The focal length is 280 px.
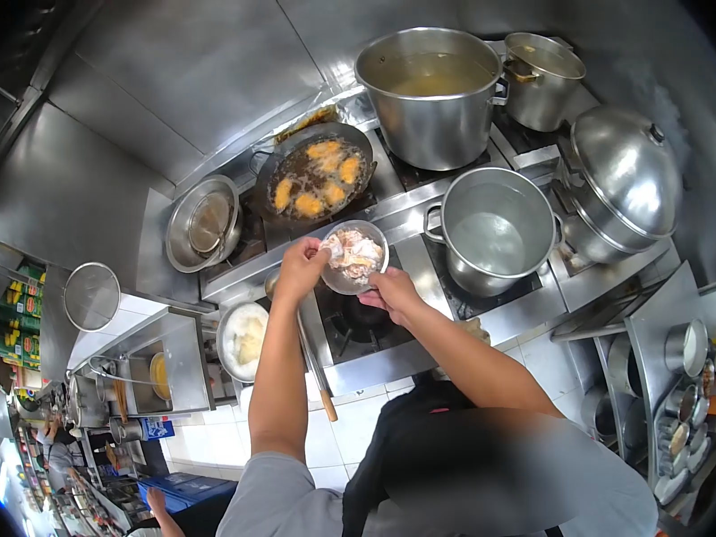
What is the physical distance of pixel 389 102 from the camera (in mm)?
603

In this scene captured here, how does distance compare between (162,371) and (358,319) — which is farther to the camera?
(162,371)

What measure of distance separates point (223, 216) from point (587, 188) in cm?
109.9

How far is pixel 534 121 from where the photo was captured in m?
0.671

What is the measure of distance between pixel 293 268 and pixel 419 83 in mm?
601

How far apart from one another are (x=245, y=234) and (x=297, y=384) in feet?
2.493

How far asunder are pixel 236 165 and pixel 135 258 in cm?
50.9

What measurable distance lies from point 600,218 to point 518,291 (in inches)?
13.31

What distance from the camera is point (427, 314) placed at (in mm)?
445

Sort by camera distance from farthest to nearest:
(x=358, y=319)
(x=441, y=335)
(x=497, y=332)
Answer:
(x=358, y=319), (x=497, y=332), (x=441, y=335)

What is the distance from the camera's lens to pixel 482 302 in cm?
75.3

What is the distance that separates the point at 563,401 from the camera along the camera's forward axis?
3.587 feet

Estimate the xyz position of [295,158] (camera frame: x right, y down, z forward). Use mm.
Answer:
(-211, -376, 871)

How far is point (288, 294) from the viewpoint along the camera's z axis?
448 mm

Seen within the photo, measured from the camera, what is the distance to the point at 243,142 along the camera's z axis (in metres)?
0.893

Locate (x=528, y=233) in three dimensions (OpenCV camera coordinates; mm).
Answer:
(423, -89, 588)

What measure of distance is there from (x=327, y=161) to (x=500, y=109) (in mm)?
667

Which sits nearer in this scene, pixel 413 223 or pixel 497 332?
pixel 497 332

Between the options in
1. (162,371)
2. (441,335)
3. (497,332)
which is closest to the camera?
(441,335)

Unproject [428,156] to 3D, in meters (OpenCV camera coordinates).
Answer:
(0.207, -0.333, 0.749)

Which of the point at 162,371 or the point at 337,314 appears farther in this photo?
the point at 162,371

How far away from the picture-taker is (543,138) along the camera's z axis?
0.706 m

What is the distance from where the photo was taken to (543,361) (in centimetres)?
117.4
